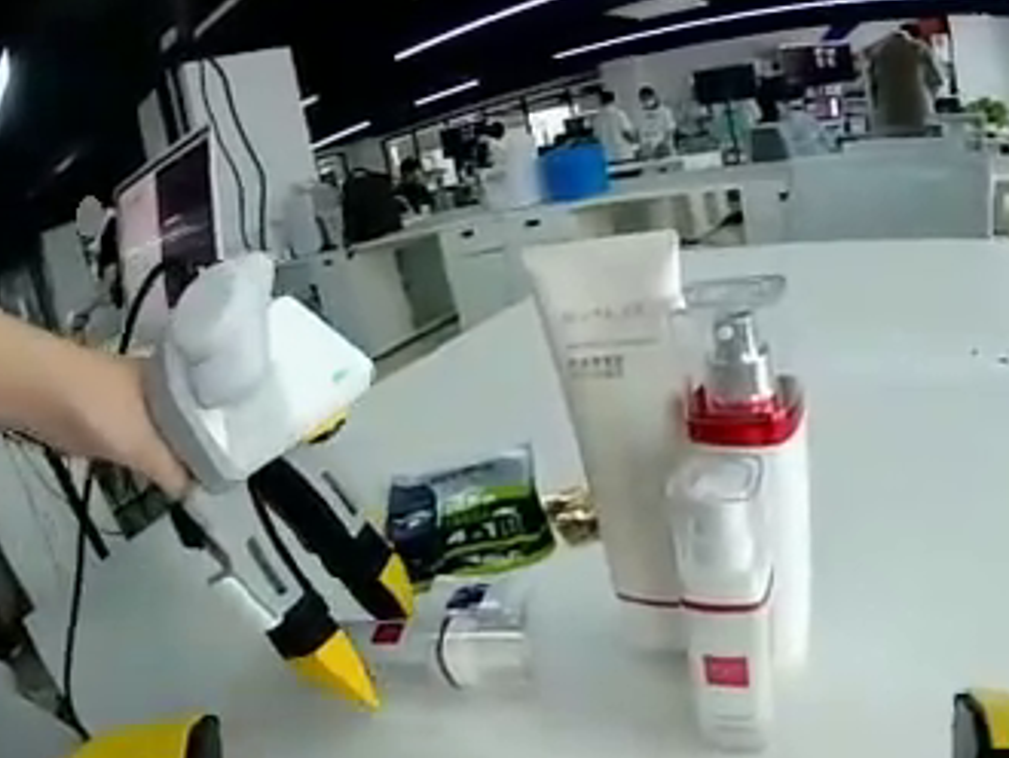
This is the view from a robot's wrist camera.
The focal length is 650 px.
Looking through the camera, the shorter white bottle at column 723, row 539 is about nineteen centimetres away.
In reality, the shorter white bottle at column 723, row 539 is three centimetres wide.
